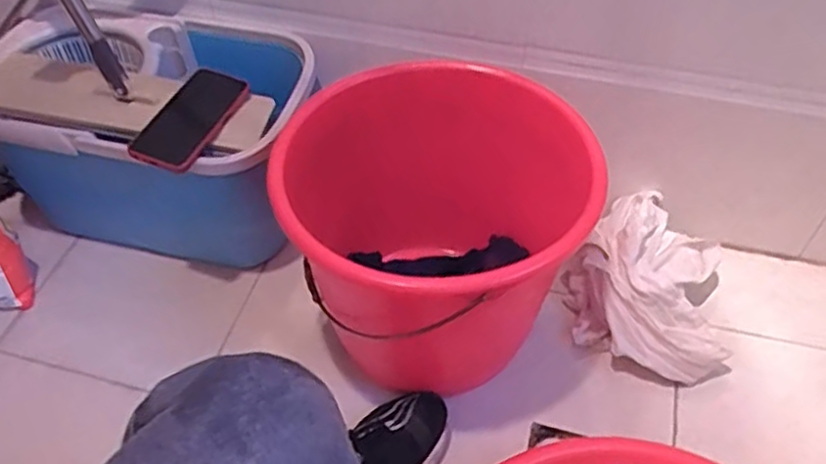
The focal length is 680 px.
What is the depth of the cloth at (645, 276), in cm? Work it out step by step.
Opposite edges: (655, 190), (655, 373)
Physical size ≈ 25.2 cm
Apparent size = 373 - 190 = 183 px
Depth = focal length · physical size / apparent size = 680 · 25.2 / 183 = 93.6 cm
